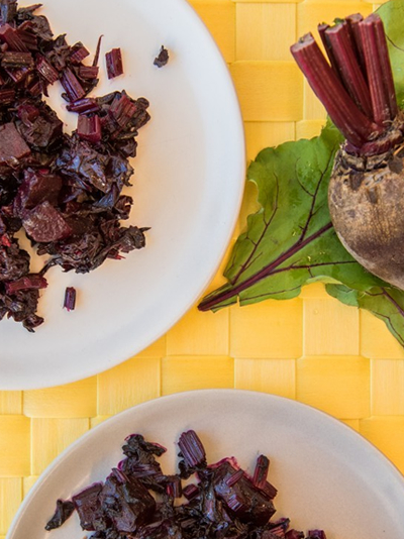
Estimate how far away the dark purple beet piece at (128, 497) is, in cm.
41.5
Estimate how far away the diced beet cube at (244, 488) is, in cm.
41.8
